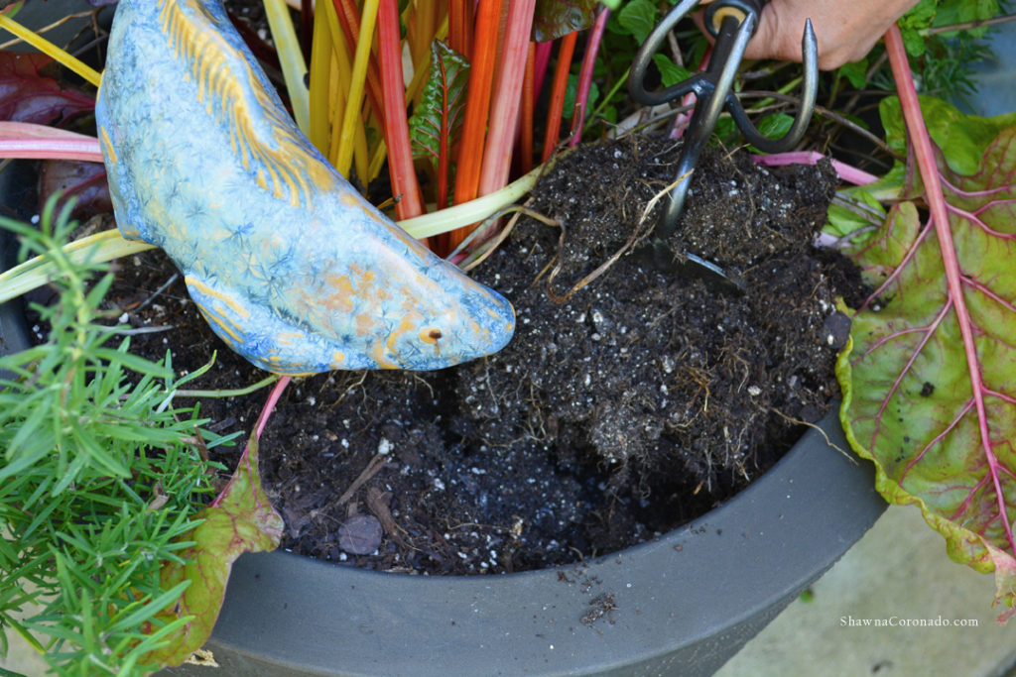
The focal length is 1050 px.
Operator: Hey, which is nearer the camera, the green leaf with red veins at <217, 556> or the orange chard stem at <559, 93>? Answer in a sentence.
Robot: It's the green leaf with red veins.
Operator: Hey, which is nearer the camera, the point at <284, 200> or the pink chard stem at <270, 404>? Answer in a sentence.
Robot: It's the point at <284, 200>.
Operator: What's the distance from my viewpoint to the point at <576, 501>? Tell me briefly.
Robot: Depth: 598 mm.
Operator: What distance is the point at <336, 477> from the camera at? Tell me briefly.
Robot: Estimated at 555 mm.
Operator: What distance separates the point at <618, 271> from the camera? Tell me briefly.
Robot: About 569 mm.
